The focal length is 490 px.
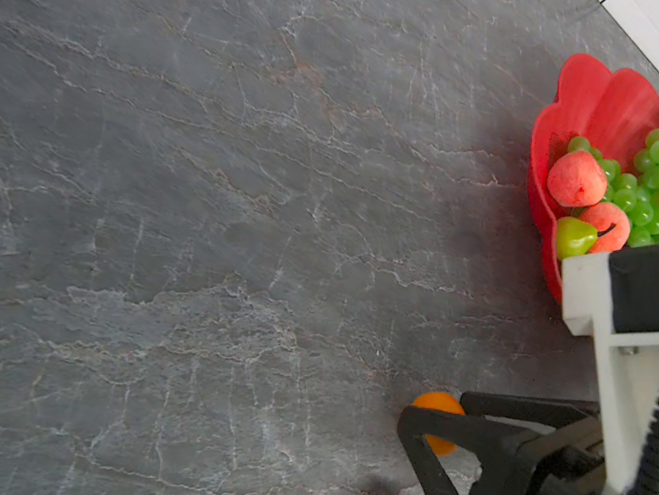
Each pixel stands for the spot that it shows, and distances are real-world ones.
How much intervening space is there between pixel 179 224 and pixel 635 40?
1.855ft

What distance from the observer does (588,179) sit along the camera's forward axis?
0.339 meters

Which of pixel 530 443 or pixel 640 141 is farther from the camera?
pixel 640 141

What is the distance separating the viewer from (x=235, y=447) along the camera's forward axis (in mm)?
235

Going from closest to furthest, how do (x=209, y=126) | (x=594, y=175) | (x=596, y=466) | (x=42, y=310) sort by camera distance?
(x=596, y=466)
(x=42, y=310)
(x=209, y=126)
(x=594, y=175)

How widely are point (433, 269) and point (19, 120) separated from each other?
0.689 feet

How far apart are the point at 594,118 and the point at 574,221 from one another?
0.349ft

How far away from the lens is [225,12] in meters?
0.289

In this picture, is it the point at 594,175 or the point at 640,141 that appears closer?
the point at 594,175

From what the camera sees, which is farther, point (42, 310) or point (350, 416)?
point (350, 416)

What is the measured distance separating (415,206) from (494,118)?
11.2 centimetres

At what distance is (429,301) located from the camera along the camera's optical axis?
300 millimetres

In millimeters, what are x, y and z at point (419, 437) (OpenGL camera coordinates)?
(44, -87, -232)

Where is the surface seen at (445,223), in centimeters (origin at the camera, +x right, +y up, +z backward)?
(7.9, 1.5, -32.1)

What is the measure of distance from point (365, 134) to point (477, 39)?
143mm

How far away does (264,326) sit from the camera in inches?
10.01

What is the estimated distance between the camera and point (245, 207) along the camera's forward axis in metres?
0.267

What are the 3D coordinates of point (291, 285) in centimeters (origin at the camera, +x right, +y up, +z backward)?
(-1.7, -1.9, -26.5)

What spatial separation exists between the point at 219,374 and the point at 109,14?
0.536 feet

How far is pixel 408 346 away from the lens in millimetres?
286

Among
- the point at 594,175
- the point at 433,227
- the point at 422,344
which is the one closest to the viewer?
the point at 422,344

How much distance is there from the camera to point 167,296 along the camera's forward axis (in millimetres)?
240

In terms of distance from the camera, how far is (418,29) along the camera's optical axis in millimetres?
352
